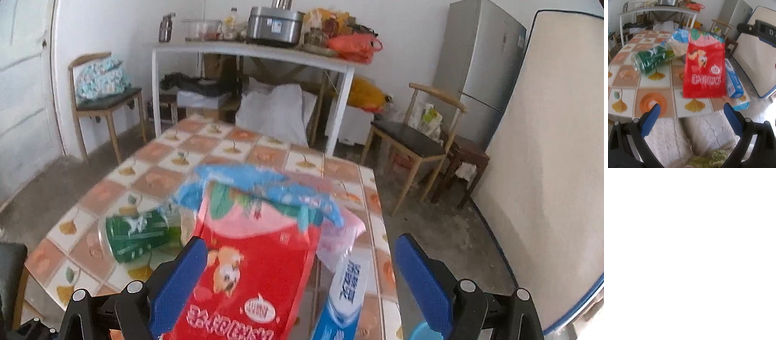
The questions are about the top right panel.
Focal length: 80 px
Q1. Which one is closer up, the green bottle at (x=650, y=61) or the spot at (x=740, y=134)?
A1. spot at (x=740, y=134)

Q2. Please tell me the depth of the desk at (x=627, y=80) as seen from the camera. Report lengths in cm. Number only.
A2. 18.4

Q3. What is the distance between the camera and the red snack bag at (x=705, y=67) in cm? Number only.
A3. 21.8

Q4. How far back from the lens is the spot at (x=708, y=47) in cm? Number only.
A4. 21.7

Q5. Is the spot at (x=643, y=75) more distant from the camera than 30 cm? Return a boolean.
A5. False

